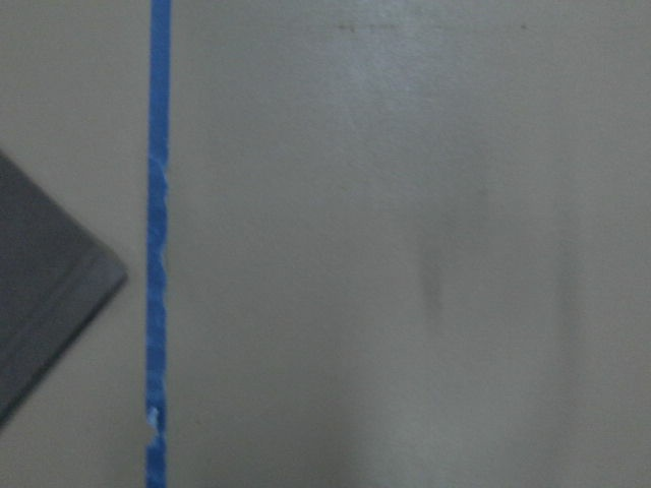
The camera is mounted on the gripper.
how far between pixel <45, 204> and pixel <18, 267>
(Unit: cm) Answer: roughly 3.4 cm
What is the distance between the camera and pixel <268, 455>, in cm? Answer: roughly 22.9 cm
How much distance separates the camera from pixel <45, 204>, in cm? Answer: roughly 23.4 cm
Please determine how far apart pixel <388, 231> and pixel <222, 252> are. (Unit: cm) Answer: roughly 8.2 cm
what is distance of pixel <545, 229> to the camera
(Unit: cm) Answer: roughly 22.7 cm
How far does the camera sit from pixel <222, 252>, in cm? Answer: roughly 23.1 cm
